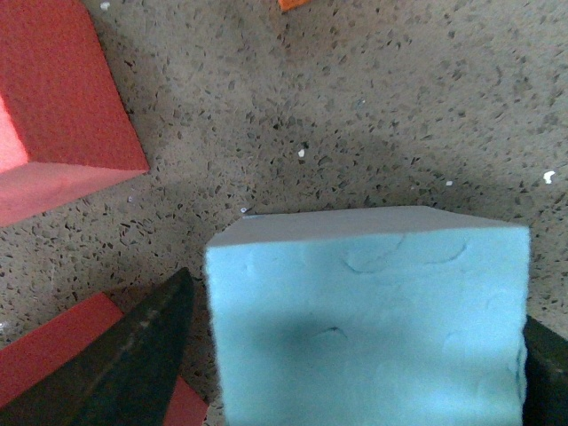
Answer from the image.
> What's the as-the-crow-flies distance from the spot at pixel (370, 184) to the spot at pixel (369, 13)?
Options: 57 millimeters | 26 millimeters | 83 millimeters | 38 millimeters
57 millimeters
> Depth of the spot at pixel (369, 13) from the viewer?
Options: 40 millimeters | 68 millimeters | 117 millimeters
117 millimeters
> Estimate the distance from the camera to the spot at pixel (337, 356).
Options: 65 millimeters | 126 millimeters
65 millimeters
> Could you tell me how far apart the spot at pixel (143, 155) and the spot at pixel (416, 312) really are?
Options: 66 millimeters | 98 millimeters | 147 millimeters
98 millimeters
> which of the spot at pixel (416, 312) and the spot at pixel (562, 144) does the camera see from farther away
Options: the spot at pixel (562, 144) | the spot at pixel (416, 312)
the spot at pixel (562, 144)
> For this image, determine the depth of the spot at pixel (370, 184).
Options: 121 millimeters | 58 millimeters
121 millimeters
